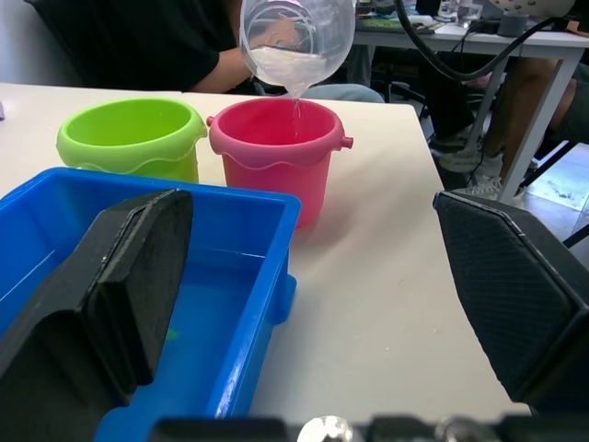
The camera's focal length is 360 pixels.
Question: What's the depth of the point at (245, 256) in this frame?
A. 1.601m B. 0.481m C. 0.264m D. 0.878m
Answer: C

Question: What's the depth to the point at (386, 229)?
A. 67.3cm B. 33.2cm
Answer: B

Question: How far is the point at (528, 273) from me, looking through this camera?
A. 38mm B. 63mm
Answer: B

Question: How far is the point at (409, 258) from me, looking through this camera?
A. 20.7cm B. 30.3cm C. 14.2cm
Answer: B

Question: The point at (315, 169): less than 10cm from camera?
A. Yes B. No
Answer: B

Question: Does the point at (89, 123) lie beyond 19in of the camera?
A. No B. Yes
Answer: A

